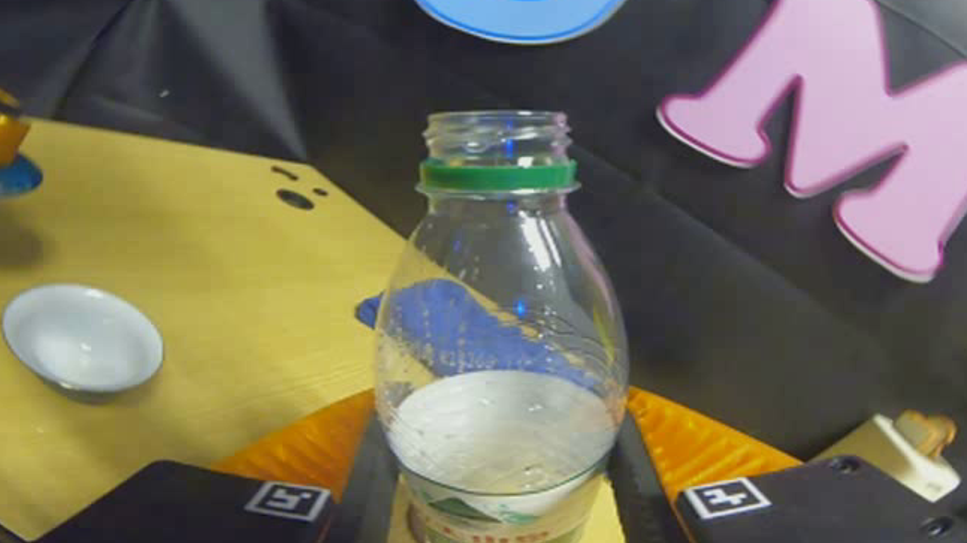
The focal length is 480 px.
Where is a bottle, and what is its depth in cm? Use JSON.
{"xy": [501, 322], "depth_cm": 10.1}
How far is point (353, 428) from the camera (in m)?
0.117
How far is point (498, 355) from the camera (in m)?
0.101
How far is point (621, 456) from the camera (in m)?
0.110
